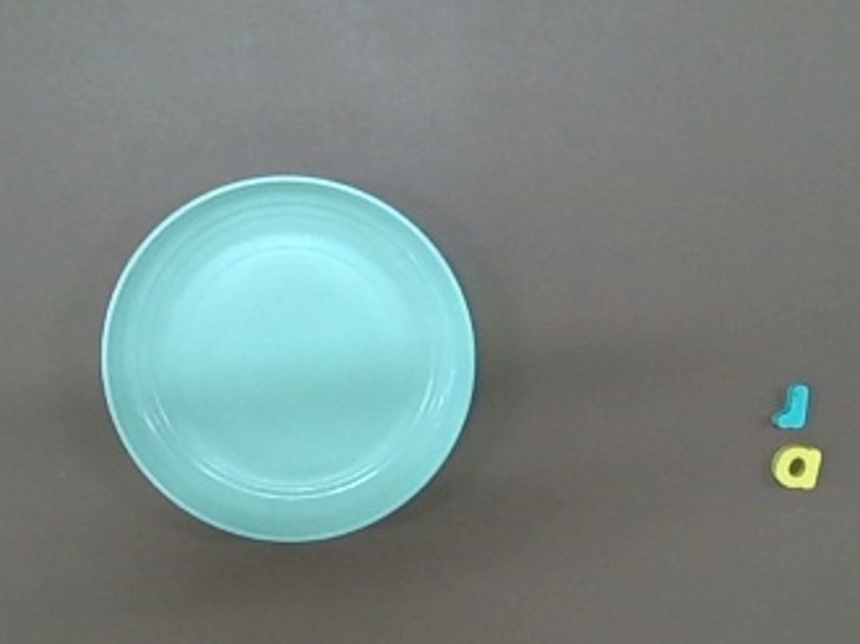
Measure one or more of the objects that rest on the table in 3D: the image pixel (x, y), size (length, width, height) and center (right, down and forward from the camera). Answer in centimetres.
1. mint green plate: [285, 358], [19.3, 19.1, 2.1], [-7.6, 2.2, 54.9] cm

